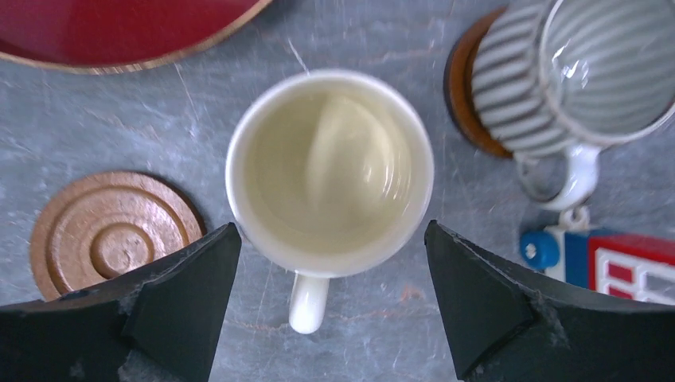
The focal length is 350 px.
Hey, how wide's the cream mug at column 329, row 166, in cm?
About 9.0 centimeters.

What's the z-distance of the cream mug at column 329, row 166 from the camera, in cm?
Around 22.7 centimeters.

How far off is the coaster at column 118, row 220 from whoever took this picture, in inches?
It's 8.9 inches away.

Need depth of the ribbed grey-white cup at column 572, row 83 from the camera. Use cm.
Its depth is about 23.9 centimeters.

